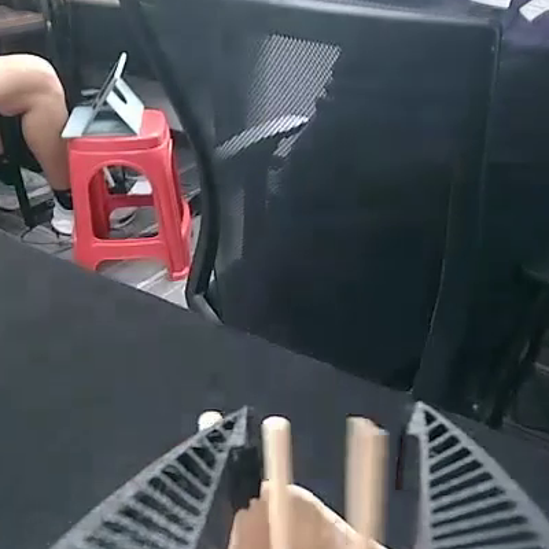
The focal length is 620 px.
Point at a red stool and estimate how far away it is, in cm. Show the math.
Position in the image: (146, 153)
Edge pixels: (74, 199), (180, 193)
Apparent size = √((180 - 74)² + (199 - 193)²) = 106 px
True size ≈ 25.9 cm
Distance from the camera = focal length × true size / apparent size = 620 × 25.9 / 106 = 151.5 cm
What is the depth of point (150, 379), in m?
0.408
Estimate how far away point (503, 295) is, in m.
0.730
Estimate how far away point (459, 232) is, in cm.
59.8
